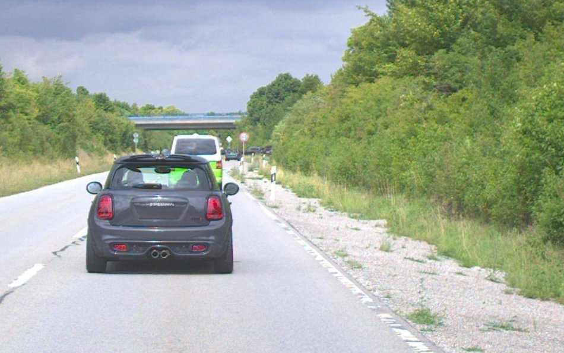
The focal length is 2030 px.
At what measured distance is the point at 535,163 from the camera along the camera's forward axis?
33.8 m

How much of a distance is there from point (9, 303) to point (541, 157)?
15781 mm

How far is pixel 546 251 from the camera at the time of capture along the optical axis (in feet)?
99.8

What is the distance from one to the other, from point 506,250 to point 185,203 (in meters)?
10.3

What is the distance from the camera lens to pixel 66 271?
23995mm

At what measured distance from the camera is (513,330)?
58.4 feet

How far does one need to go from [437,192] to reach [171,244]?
28898mm

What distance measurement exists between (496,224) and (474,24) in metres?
23.7

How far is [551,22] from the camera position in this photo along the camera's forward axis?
51.7 m

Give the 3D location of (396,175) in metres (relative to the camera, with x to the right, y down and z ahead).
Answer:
(3.32, -0.05, 59.07)

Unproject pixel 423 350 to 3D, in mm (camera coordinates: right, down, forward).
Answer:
(1043, 1280, 15112)

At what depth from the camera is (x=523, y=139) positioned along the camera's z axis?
41.4 metres

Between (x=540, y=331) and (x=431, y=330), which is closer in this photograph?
(x=431, y=330)

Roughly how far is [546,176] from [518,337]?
651 inches

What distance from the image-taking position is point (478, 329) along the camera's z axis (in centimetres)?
1776

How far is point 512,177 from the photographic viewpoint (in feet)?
116

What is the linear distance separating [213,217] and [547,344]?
718cm

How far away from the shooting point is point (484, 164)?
1613 inches

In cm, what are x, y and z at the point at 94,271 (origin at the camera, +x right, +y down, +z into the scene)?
(-224, 112, 2415)
